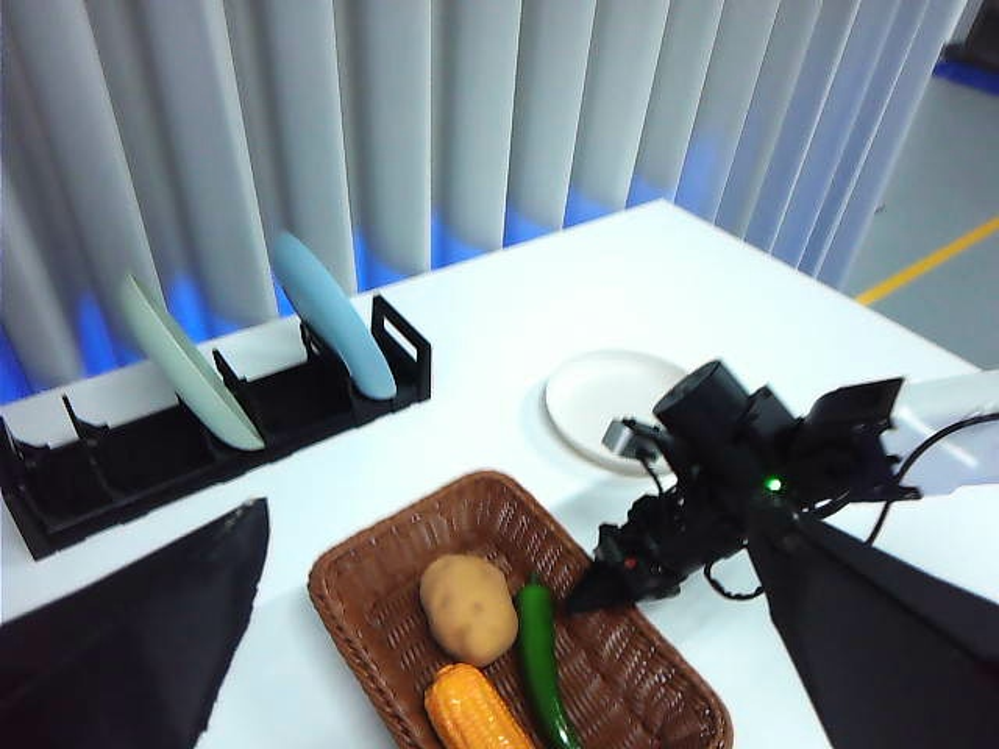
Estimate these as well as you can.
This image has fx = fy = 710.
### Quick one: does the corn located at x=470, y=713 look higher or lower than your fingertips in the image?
lower

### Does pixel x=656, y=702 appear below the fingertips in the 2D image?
yes

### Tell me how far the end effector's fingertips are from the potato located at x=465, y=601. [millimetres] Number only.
440

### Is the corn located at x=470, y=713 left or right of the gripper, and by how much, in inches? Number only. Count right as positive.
-1.1

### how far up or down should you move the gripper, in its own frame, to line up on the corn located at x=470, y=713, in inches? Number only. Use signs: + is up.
-12.4

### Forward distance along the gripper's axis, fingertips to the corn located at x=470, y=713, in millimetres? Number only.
260

